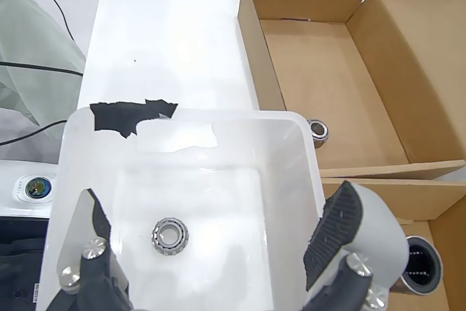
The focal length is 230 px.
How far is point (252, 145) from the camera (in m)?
0.23
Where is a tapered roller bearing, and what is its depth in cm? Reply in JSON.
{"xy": [171, 236], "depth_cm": 23.3}
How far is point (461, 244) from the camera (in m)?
0.23
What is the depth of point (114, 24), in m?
0.34
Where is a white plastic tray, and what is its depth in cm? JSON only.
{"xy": [186, 114], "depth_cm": 18.4}
